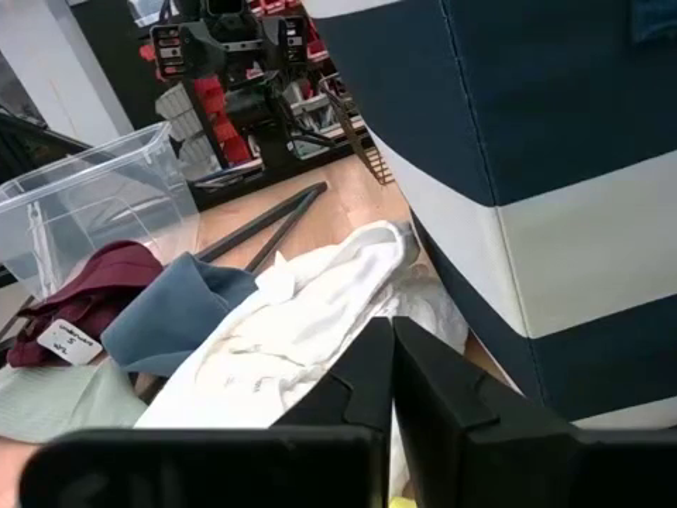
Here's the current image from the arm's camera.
In camera coordinates, the white cloth at <271, 339> has a depth of 31 centimetres.
Comparing how far the surface at <127, 354> and the surface at <666, 268> are from the camera, the farther is the surface at <127, 354>.
Between the surface at <127, 354> and the white cloth at <271, 339>, the distance is 13 centimetres.
From the surface at <666, 268> to the surface at <229, 52> it is 53 centimetres.
Measured point to point, the surface at <571, 435> and the surface at <598, 267> are 15 centimetres apart.
The real-world distance between the surface at <222, 205> and the surface at <549, 353> is approximately 64 centimetres.
The surface at <598, 267> sits 16 centimetres from the camera.
